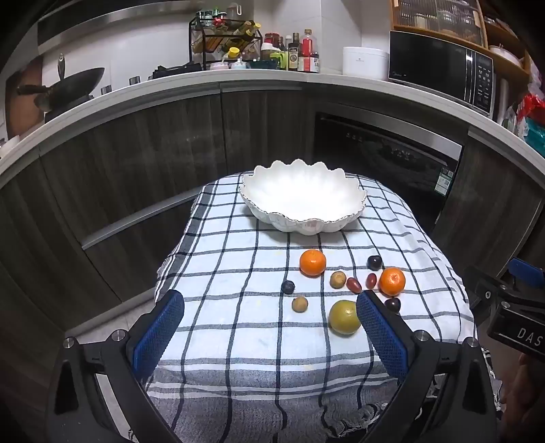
Operator: Tell me how far it is between the blueberry seen at (288, 287) and the white scalloped bowl seen at (303, 198). Measure in centimetres. Digits only.
Robot: 28.3
Operator: Is the checked cloth seen at (238, 334) or the white scalloped bowl seen at (303, 198) the nearer one?
Robot: checked cloth
Operator: For this image, is the camera closer to the blueberry seen at (288, 287) or not, when compared with pixel (105, 184)?
Robot: Yes
Operator: whether pixel (98, 270) is farther from the viewer than pixel (342, 352)
Robot: Yes
Operator: Compared with pixel (405, 124), is the green citrus seen at (344, 317) farther from the camera?
Robot: No
Operator: What's the distance from my viewpoint to pixel (214, 316)? Measure in centimetres. Digits only.
Robot: 27.9
Operator: What's the camera's distance to pixel (285, 325)? Measure in centimetres. Digits only.
Robot: 26.7
